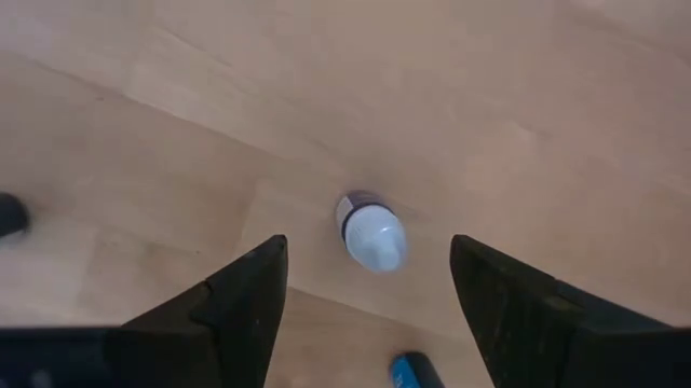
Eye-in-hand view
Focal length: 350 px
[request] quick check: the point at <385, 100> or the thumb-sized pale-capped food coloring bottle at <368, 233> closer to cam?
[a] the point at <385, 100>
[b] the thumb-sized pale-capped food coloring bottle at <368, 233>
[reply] [b] the thumb-sized pale-capped food coloring bottle at <368, 233>
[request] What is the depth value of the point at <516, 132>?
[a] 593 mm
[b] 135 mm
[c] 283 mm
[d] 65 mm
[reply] [b] 135 mm
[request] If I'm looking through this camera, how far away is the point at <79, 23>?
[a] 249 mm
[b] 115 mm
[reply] [b] 115 mm
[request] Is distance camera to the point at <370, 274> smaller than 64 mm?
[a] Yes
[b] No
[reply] [b] No
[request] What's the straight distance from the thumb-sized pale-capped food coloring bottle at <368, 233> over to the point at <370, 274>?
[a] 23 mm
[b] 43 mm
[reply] [b] 43 mm
